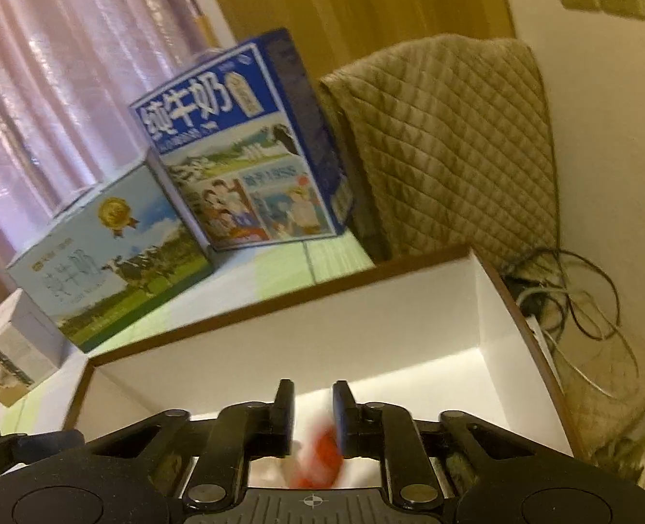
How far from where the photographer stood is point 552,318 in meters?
0.625

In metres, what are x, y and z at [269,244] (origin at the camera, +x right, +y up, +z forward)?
(-0.079, 0.027, 0.538)

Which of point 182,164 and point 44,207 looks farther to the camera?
point 44,207

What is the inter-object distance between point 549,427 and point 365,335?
15.6 centimetres

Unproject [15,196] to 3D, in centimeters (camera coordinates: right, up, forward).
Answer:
(-130.5, 33.1, 112.1)

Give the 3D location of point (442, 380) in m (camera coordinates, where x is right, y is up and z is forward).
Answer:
(0.102, -0.097, 0.282)

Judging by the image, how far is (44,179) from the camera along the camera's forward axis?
1.132m

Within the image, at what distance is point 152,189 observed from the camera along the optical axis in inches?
17.25

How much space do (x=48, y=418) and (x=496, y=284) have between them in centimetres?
62.2

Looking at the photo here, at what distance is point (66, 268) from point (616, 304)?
980 mm

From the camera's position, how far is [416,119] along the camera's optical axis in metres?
0.530

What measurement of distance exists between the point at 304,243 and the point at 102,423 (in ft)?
1.140

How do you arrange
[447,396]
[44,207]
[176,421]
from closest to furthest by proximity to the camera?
[176,421]
[447,396]
[44,207]

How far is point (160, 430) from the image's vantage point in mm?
74

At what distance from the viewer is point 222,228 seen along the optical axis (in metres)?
0.541

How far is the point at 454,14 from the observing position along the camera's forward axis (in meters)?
0.500

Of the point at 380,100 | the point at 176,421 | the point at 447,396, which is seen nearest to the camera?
the point at 176,421

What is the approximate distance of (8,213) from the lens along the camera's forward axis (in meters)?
1.138

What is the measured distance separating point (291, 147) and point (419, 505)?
1.357ft

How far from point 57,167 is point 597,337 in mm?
1788

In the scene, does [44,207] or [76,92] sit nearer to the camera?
[76,92]

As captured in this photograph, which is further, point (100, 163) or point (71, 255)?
point (100, 163)

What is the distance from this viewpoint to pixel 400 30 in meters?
0.501
